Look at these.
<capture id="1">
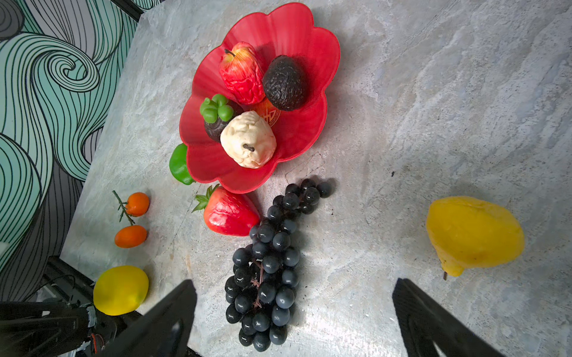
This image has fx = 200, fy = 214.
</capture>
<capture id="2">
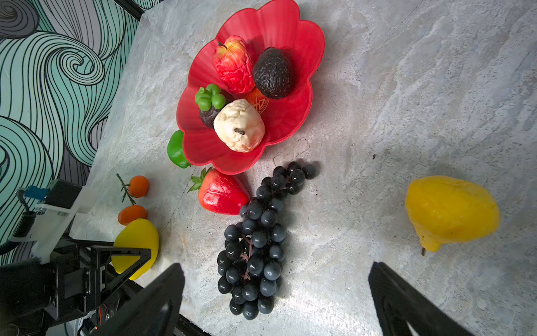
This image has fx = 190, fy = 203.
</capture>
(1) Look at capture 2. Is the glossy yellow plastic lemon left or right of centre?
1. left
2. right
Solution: 1.
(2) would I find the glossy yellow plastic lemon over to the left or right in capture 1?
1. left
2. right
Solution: 2.
